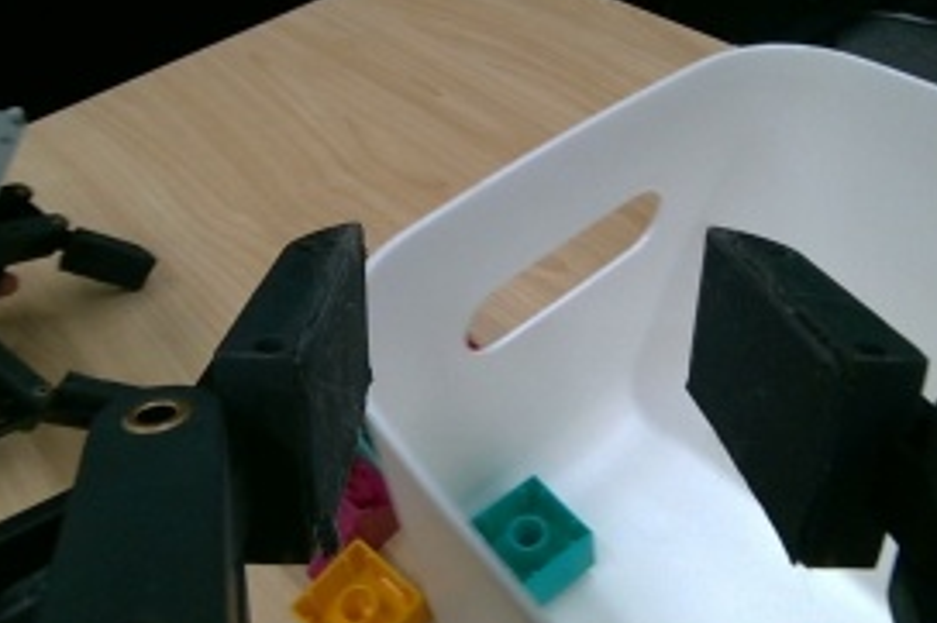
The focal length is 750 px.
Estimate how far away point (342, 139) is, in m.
0.462
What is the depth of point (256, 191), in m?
0.431
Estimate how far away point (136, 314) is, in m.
0.369
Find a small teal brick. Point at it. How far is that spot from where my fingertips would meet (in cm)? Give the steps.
Where the fingertips would meet: at (529, 304), depth ≈ 11.2 cm
Small teal brick: at (539, 538), depth ≈ 25.1 cm
Ahead = object depth − fingertip depth = 25.1 − 11.2 = 13.9 cm
Right of the fingertips ≈ 1.4 cm
Down from the fingertips ≈ 8.7 cm
Total distance = √(ahead² + right² + down²) = √(13.9² + 1.4² + 8.7²) = 16.5 cm
